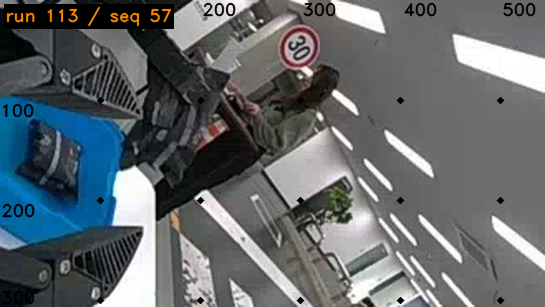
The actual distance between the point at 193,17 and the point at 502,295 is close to 25.1 feet.
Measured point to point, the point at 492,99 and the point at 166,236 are 9.3 feet apart.
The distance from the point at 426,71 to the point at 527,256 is 7.6 feet.
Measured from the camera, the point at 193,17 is 25.1 feet away.
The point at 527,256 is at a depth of 13.0 feet.
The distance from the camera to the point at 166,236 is 8.4 feet.
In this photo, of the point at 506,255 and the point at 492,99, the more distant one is the point at 506,255.
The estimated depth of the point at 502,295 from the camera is 18.5 feet.
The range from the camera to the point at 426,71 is 12.5 feet.
